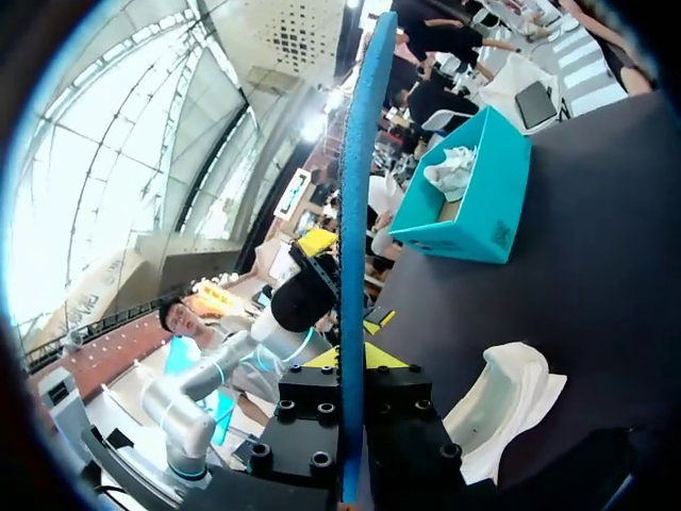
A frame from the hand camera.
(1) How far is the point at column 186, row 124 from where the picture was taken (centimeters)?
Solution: Maybe 323.2 centimeters.
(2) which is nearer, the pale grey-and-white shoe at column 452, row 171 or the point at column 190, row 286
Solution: The nearer one is the pale grey-and-white shoe at column 452, row 171.
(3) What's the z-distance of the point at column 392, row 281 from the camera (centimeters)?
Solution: It's 86.2 centimeters away.
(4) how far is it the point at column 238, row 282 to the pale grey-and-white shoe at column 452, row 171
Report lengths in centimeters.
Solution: Straight line: 694.8 centimeters.
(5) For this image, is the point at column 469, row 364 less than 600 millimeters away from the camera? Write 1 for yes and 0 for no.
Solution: 1
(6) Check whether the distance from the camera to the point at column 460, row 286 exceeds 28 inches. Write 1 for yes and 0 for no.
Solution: 0
